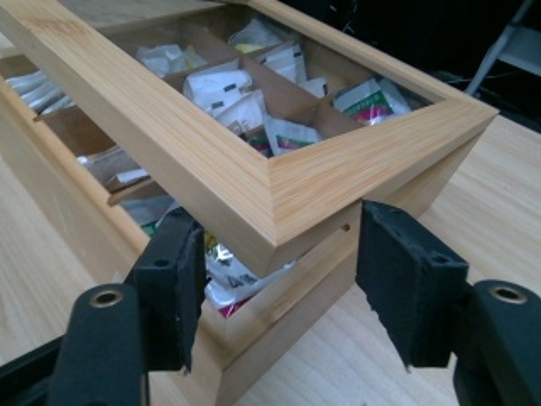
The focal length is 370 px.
1. Depth reading at the spot at (110, 159)? Use a full sentence.
The image puts the spot at (110, 159) at a depth of 7.7 inches.
2. does the camera sit more than 9.4 inches from the spot at (306, 312)
Yes or no?
No.
3. The spot at (97, 166) is how far from the camera? Use a full sentence.
From the lens, the spot at (97, 166) is about 7.5 inches away.
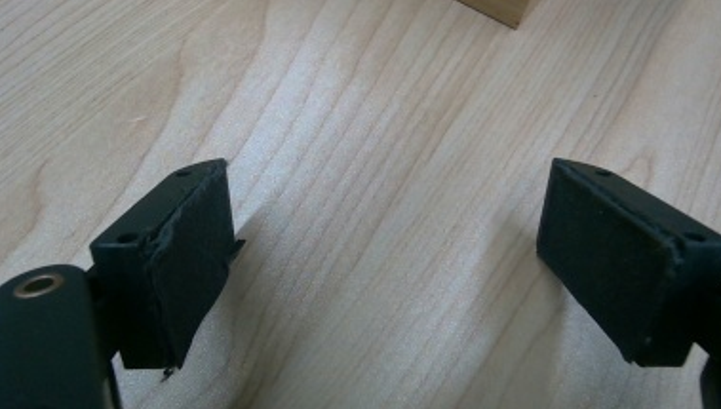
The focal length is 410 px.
4. Depth reading at the spot at (42, 27)? Use a full sentence.
The image puts the spot at (42, 27) at a depth of 5.1 inches.
5. does the camera sit more than 2.2 inches from the spot at (143, 406)
Yes or no?
Yes.
6. The spot at (206, 370) is how far from the camera? Use a full sentence.
From the lens, the spot at (206, 370) is about 3.6 inches away.
